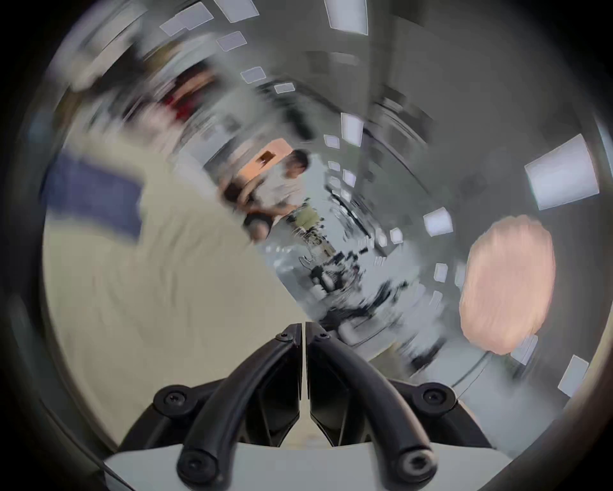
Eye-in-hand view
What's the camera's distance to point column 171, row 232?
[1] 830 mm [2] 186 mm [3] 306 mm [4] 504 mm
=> 4
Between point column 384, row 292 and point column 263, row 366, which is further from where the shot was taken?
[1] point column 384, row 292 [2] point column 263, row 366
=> 1
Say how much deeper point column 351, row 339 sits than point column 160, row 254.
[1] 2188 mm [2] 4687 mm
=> 1
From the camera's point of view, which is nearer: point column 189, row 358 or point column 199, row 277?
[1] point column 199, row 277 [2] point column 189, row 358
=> 2
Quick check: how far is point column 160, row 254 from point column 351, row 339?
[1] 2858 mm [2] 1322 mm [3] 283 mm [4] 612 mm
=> 1
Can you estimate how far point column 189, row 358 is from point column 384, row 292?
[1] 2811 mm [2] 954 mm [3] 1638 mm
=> 1
